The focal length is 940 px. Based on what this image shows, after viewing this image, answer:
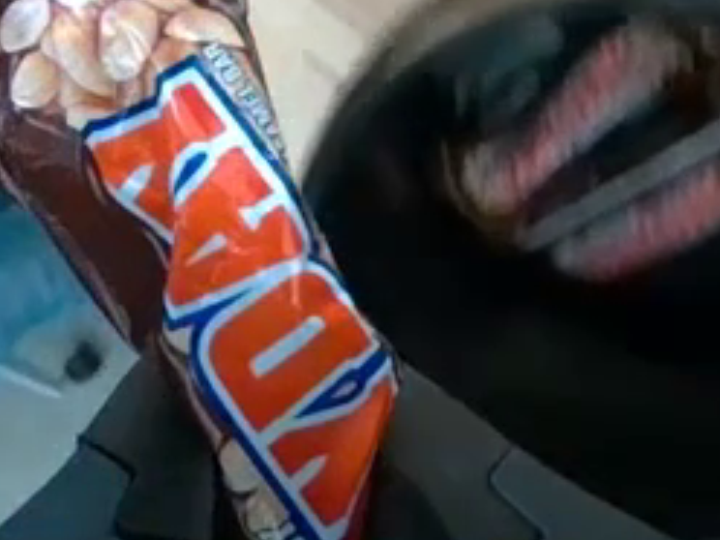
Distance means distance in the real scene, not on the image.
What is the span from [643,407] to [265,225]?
0.234m

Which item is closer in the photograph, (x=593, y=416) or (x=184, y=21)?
(x=184, y=21)

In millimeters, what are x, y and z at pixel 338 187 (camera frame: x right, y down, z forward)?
(-6, -21, 236)

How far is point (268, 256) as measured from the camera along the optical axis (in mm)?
79

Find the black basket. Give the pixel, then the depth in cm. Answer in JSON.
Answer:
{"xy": [675, 283], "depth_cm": 30.7}

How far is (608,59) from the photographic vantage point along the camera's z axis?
0.939ft

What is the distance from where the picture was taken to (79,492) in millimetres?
66

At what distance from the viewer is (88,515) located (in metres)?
0.063

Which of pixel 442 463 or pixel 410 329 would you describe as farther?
pixel 410 329

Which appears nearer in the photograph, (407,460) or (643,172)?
(407,460)

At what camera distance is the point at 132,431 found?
76mm

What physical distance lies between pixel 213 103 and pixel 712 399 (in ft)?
0.777

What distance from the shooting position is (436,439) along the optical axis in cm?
7.9

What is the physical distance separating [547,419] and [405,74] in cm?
12.4

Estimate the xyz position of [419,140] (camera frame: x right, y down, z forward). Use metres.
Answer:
(0.017, -0.040, 0.297)

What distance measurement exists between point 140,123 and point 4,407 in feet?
5.602

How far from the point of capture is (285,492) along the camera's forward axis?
0.259 ft

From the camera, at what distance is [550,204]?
30.3 cm

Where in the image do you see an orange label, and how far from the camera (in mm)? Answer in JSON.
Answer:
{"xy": [184, 198], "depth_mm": 79}
